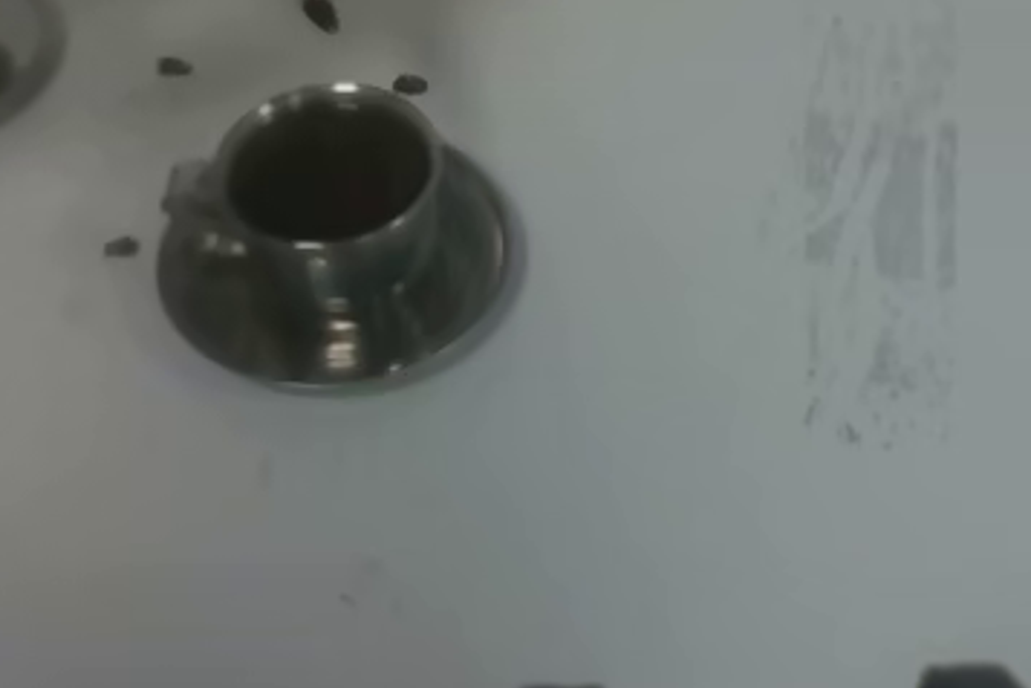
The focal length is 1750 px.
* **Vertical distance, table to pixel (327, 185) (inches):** 1
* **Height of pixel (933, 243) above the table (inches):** 0
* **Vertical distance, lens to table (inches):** 14
